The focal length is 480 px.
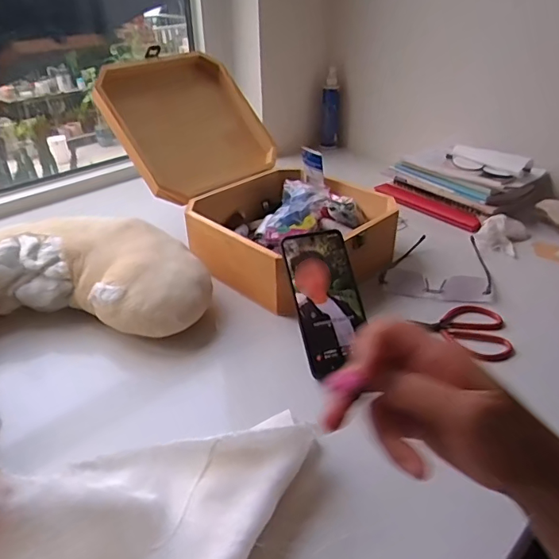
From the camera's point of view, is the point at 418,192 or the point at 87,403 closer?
the point at 87,403

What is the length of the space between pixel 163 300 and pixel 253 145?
1.337 ft

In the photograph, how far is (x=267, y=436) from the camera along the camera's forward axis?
39.0cm

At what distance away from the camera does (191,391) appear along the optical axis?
0.605m

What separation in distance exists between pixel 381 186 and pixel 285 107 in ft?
1.246

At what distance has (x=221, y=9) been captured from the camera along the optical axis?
0.982m

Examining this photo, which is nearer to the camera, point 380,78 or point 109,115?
point 109,115

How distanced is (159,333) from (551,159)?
843 millimetres

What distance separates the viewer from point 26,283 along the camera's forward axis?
22.83 inches

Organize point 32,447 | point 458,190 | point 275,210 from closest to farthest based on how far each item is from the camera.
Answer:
point 32,447, point 275,210, point 458,190

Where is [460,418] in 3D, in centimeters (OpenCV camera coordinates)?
(9.8, 7.5, 25.8)

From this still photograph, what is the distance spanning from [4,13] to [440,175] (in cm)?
164.9

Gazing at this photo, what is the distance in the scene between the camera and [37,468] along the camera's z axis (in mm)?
540

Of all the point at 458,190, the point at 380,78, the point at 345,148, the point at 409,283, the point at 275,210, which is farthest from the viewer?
the point at 345,148

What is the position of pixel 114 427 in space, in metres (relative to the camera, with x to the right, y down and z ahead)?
(-0.200, 0.180, 0.584)

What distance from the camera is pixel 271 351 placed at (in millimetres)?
596

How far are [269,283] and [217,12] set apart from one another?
2.236ft

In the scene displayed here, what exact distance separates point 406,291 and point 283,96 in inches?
26.83

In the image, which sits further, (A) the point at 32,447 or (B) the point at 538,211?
(B) the point at 538,211

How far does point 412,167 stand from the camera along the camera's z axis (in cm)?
90.0

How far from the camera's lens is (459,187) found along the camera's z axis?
83.3 centimetres

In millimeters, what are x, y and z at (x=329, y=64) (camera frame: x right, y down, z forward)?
(111, -482, 1078)

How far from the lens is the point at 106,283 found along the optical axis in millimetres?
557
